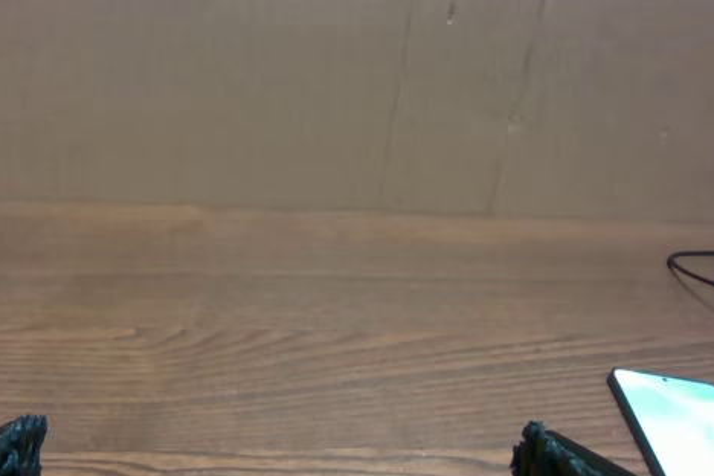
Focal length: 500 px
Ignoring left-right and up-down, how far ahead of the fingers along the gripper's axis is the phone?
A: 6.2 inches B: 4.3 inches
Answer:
A
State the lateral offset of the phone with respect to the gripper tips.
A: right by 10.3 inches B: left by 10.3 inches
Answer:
A
